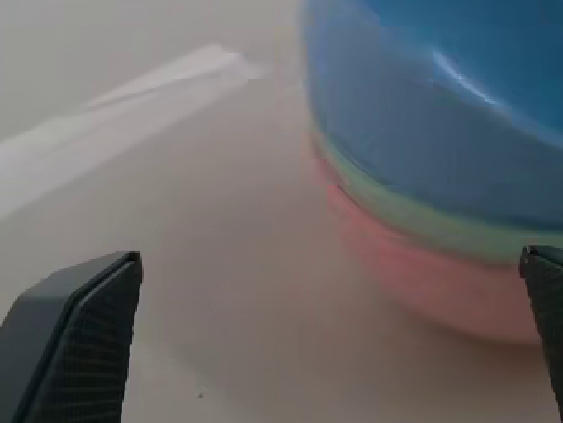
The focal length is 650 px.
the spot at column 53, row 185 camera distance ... 29.1 cm.
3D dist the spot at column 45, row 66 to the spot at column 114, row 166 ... 13.6 cm.
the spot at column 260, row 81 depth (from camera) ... 36.2 cm.
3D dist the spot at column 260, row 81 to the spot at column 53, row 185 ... 13.0 cm.
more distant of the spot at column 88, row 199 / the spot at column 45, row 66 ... The spot at column 45, row 66.
